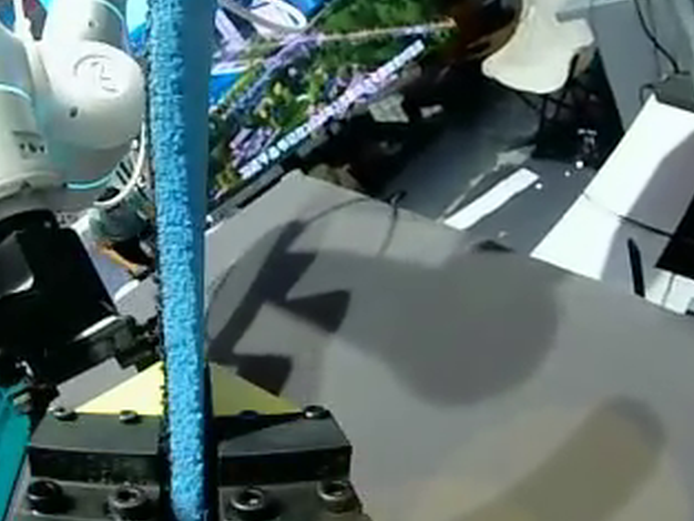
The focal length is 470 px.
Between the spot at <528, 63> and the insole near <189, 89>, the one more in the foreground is the insole near <189, 89>.
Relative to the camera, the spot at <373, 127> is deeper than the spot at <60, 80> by 311.7 cm.
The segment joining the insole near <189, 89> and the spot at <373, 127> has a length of 345.8 cm.
